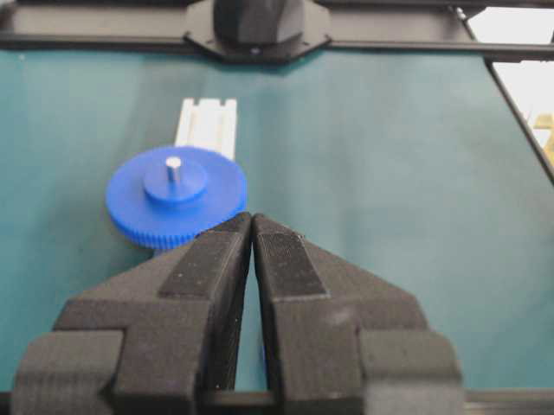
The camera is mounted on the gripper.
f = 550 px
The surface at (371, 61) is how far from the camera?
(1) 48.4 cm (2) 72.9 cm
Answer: 2
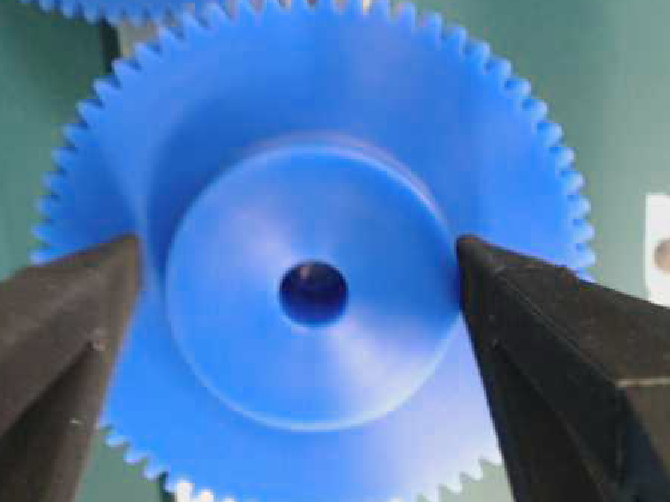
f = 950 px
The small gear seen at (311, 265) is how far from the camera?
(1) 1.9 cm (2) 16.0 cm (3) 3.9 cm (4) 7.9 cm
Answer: 2
